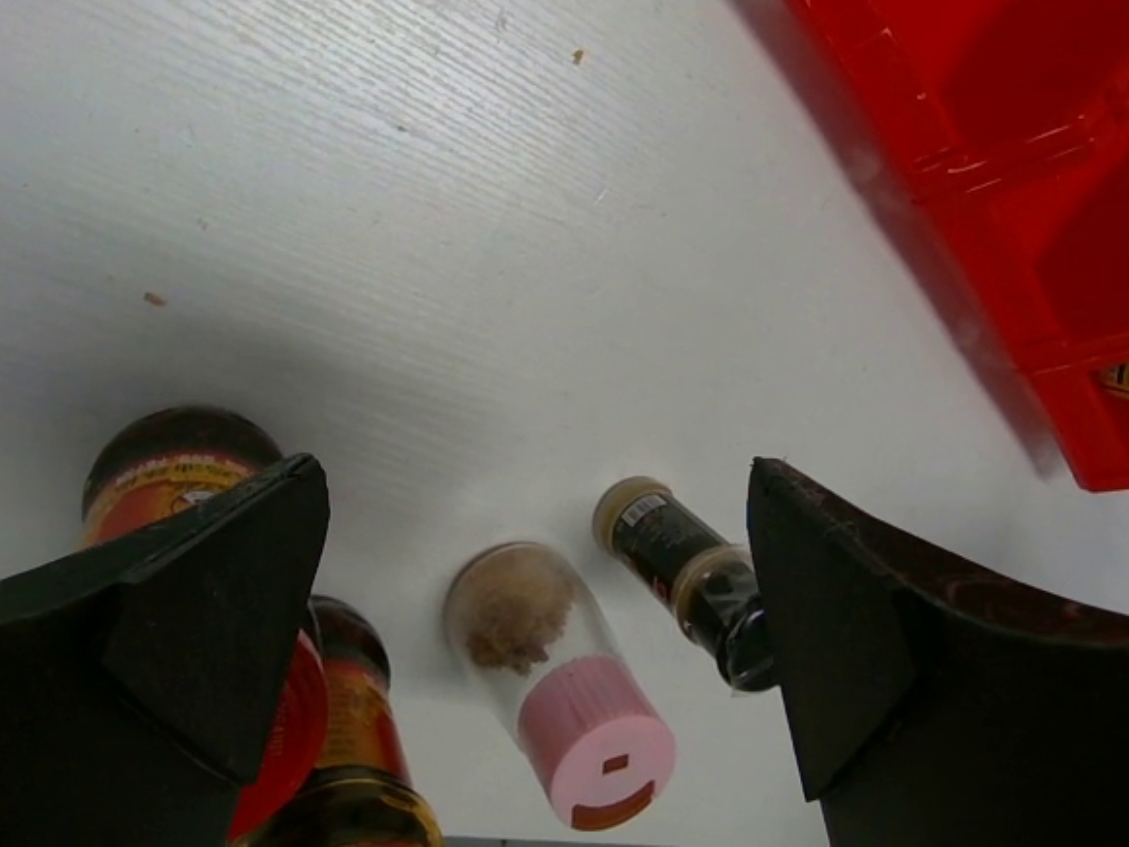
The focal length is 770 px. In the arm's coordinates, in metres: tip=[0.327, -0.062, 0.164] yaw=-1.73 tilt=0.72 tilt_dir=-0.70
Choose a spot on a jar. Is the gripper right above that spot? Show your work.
Jar: at (525, 624)
Spot straight below the gripper: (377, 327)
Offset right in the image ≈ 0.040 m
Offset up in the image ≈ -0.111 m
Image right, in the arm's axes = (cos(yaw), sin(yaw)) = (cos(-1.73), sin(-1.73)) = (-0.159, -0.987)
Image up, in the arm's axes = (-sin(yaw), cos(yaw)) = (0.987, -0.159)
Move = offset right × image right + offset up × image up = 0.040 × (-0.159, -0.987) + (-0.111) × (0.987, -0.159) = (-0.116, -0.022) m
Target = tip + move = (0.327, -0.062) + (-0.116, -0.022) = (0.211, -0.084) m
Length of the move = √((-0.116)² + (-0.022)²) = 0.118 m
Lined up (within 0.02 m)? 0.118 ≥ 0.02, so no
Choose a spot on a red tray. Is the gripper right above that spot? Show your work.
Red tray: at (1013, 51)
Spot straight below the gripper: (377, 327)
Offset right in the image ≈ 0.273 m
Offset up in the image ≈ 0.107 m
Image right, in the arm's axes = (cos(yaw), sin(yaw)) = (cos(-1.73), sin(-1.73)) = (-0.159, -0.987)
Image up, in the arm's axes = (-sin(yaw), cos(yaw)) = (0.987, -0.159)
Move = offset right × image right + offset up × image up = 0.273 × (-0.159, -0.987) + 0.107 × (0.987, -0.159) = (0.062, -0.286) m
Target = tip + move = (0.327, -0.062) + (0.062, -0.286) = (0.389, -0.348) m
Length of the move = √(0.062² + (-0.286)²) = 0.293 m
Lined up (within 0.02 m)? 0.293 ≥ 0.02, so no
